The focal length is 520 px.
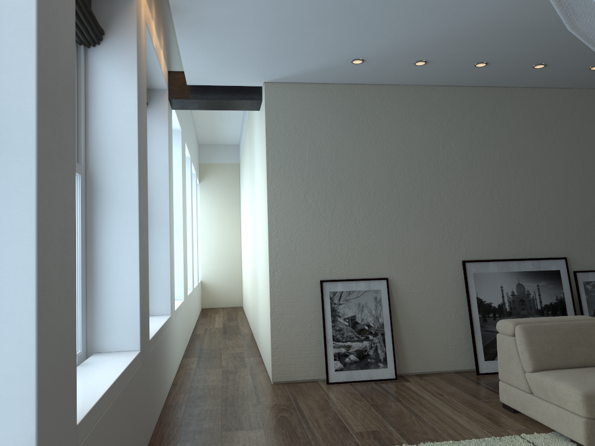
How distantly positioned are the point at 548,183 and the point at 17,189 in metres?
5.41

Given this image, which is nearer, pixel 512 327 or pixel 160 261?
pixel 512 327

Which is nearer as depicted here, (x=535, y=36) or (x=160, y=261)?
(x=535, y=36)

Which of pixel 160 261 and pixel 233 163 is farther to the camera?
pixel 233 163

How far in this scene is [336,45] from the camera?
14.2 feet

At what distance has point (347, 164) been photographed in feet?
17.3

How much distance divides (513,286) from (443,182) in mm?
1307

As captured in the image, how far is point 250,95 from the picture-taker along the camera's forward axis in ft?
17.9

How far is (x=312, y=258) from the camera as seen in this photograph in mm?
5158

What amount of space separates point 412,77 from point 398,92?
0.81ft

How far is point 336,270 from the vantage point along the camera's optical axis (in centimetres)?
519

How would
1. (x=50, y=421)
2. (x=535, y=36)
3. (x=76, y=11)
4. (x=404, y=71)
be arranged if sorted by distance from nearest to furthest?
(x=50, y=421) → (x=76, y=11) → (x=535, y=36) → (x=404, y=71)

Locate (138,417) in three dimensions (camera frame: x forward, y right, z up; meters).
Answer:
(3.11, -0.96, -1.18)

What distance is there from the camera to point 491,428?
11.8 feet

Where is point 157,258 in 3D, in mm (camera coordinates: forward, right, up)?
(5217, -1415, -362)

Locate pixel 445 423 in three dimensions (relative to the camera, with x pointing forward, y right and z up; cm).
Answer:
(374, 108, -145)

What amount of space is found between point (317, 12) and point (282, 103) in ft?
5.08

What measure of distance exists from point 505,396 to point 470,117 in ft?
9.56

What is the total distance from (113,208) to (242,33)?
1747 mm

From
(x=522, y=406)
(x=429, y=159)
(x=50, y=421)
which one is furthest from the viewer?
(x=429, y=159)

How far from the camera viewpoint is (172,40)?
5.92 metres

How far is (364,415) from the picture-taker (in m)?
3.97

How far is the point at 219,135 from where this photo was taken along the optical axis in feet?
37.8
